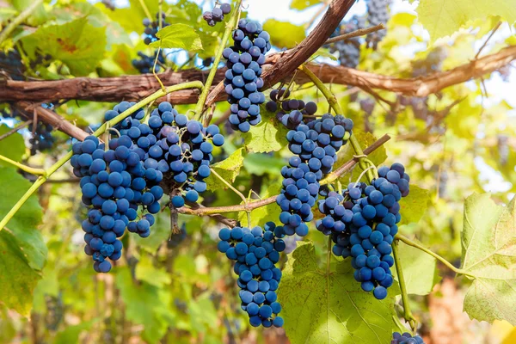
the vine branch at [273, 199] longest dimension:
23.3 cm
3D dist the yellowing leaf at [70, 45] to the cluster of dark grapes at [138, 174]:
44.6 cm
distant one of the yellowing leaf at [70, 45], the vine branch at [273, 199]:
The yellowing leaf
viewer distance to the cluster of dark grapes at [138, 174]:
63.9 cm
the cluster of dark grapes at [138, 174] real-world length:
15.3 cm
